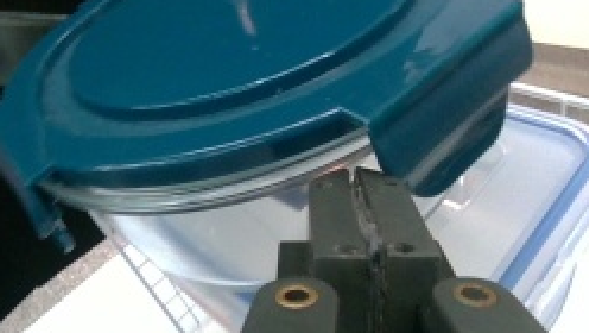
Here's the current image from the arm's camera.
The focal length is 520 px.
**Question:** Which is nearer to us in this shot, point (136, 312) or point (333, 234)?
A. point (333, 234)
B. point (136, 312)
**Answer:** A

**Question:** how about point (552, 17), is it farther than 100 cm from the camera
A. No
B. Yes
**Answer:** B

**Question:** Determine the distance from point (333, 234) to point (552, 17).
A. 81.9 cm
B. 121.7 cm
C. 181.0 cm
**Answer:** C

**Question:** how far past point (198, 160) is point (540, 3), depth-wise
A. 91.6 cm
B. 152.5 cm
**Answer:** B

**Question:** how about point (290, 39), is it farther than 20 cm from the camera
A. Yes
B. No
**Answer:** B

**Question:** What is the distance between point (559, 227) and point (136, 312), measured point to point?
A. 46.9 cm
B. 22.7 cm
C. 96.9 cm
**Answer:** A

